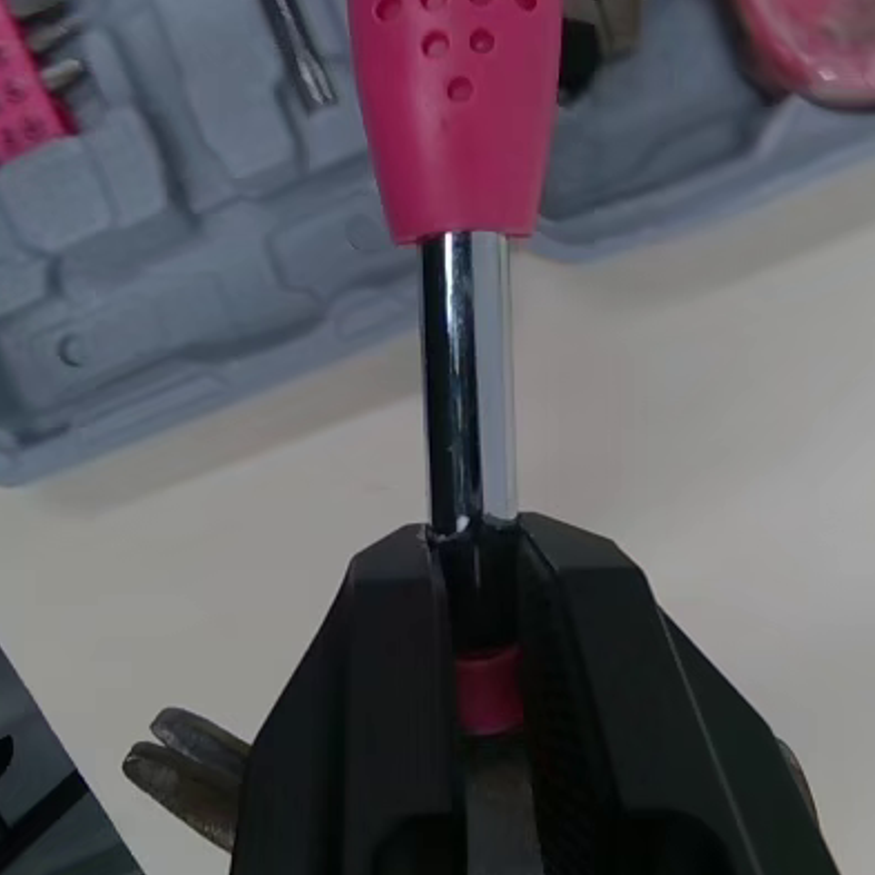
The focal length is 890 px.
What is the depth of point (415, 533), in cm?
9.9
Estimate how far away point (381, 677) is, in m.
0.07
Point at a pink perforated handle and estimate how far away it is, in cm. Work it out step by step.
Pixel: (453, 5)
Opposite edges: (359, 85), (555, 85)
Size in pixels = 555 − 359 = 196 px
Real size ≈ 2.0 cm
Depth = focal length × real size / size in pixels = 890 × 2.0 / 196 = 9.1 cm
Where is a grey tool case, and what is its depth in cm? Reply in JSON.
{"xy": [101, 290], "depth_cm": 19.3}
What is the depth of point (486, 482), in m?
0.10
